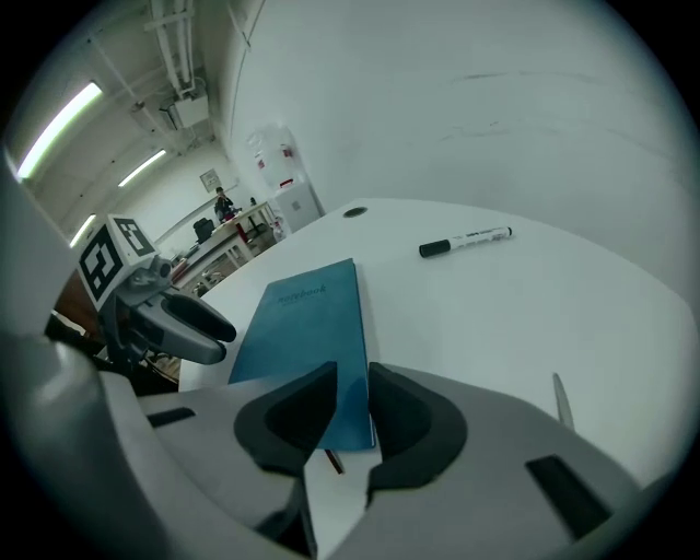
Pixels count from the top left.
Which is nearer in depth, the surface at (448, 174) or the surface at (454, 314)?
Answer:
the surface at (454, 314)
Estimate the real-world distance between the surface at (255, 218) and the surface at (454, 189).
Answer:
~452.8 centimeters
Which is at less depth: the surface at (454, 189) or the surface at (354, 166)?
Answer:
the surface at (454, 189)
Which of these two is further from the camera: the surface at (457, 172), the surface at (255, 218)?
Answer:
the surface at (255, 218)
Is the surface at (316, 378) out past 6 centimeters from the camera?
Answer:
yes
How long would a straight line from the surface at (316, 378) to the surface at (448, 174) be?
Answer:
~60.7 centimeters
